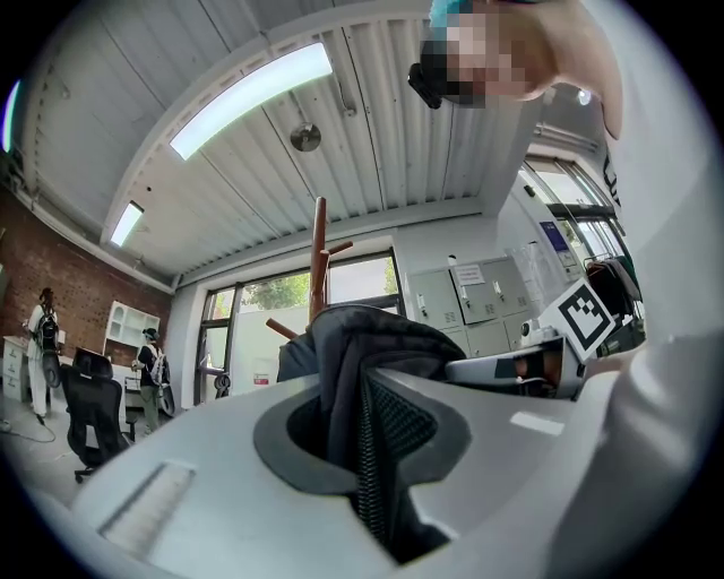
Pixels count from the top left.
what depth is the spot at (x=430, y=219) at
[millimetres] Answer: ~2033 millimetres
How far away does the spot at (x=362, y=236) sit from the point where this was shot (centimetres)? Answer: ~214.5 centimetres
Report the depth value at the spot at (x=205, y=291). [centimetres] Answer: ~289.2 centimetres
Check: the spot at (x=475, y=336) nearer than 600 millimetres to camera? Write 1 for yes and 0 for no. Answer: 0
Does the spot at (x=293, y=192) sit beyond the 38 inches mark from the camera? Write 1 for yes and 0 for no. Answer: 1
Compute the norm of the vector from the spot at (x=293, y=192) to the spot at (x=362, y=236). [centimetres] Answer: ~98.3 centimetres
